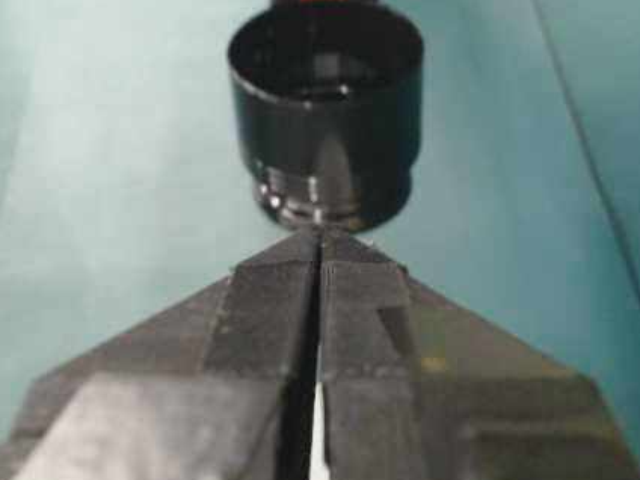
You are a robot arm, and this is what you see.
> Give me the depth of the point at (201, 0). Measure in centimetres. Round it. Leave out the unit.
70
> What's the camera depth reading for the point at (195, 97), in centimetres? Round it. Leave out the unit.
61
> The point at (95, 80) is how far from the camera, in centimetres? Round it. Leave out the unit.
64
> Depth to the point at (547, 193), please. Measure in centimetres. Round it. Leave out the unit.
52
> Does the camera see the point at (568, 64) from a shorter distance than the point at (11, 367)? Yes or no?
no
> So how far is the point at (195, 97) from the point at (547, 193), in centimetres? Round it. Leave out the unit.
24
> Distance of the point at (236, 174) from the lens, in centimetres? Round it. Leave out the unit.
56
